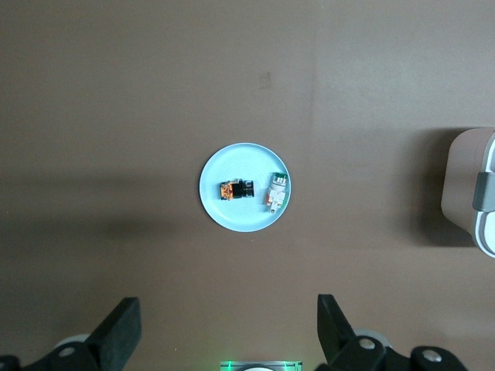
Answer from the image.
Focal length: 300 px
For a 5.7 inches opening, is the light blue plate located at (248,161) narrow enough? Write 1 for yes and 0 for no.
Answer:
0
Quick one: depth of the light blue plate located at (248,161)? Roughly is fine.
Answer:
about 61 centimeters
